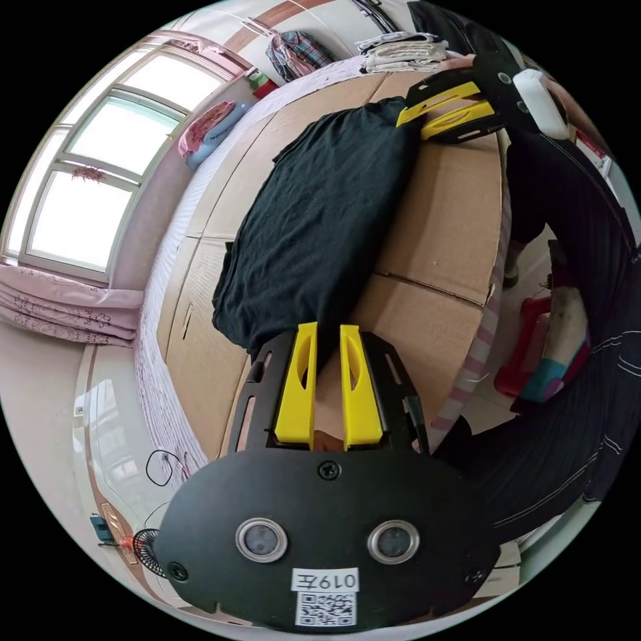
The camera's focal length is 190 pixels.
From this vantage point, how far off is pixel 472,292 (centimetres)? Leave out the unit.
27.5

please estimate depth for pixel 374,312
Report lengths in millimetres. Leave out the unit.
372

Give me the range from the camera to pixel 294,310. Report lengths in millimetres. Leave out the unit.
452

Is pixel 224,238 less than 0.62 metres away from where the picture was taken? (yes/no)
no

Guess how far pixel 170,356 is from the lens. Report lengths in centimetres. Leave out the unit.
108.0

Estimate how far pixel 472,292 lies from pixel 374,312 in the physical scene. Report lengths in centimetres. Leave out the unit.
19.5

